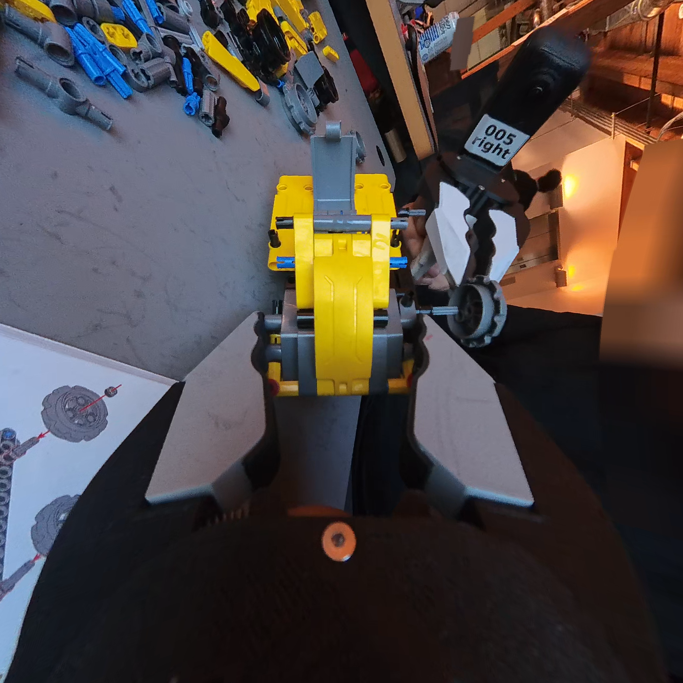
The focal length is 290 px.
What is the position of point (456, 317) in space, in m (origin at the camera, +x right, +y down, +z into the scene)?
(0.068, -0.014, 0.168)

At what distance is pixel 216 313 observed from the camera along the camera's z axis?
133 mm

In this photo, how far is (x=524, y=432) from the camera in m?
0.074

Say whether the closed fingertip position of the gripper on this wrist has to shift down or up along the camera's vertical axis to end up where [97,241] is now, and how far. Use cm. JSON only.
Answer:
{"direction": "up", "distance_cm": 1.9}

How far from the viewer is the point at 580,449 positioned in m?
0.288

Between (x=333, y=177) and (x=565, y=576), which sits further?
(x=333, y=177)

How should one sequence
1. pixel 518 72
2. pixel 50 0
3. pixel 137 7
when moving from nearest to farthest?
pixel 50 0 < pixel 137 7 < pixel 518 72

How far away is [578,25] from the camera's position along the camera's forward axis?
2.539m

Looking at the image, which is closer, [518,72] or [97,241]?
[97,241]

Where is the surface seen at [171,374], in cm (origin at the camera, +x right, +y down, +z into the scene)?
(-6.4, 1.2, 10.9)

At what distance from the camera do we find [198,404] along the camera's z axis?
3.22 inches

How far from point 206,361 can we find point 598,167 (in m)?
6.423

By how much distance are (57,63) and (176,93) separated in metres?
0.053

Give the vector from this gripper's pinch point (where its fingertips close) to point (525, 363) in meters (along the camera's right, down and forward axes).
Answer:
(0.240, 0.043, 0.221)

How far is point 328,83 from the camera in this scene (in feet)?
0.947

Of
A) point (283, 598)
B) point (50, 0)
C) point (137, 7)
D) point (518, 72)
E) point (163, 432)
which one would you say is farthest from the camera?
point (518, 72)

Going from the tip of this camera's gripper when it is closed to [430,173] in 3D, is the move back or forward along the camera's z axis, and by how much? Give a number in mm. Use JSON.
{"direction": "forward", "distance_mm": 67}

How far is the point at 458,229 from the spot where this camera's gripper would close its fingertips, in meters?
0.101

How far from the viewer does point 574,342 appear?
378 millimetres

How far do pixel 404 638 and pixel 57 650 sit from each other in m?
0.050

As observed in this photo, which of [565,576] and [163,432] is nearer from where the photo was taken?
[565,576]

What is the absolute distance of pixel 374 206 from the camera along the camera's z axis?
168 mm

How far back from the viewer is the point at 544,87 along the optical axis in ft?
0.633

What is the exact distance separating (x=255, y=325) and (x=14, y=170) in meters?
0.081

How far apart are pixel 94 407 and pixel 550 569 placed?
0.386 feet

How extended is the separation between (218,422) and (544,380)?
15.36 inches

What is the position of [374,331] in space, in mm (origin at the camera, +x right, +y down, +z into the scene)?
(14, -4, 126)
